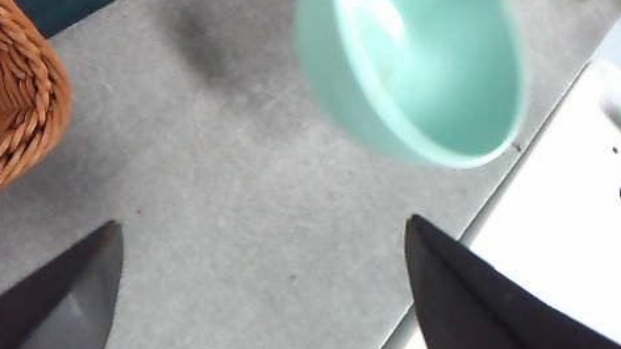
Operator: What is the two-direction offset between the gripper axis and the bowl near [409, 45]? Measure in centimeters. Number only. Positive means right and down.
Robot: +7.9, +2.2
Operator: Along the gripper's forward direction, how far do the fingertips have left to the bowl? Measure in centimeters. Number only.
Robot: 21.7
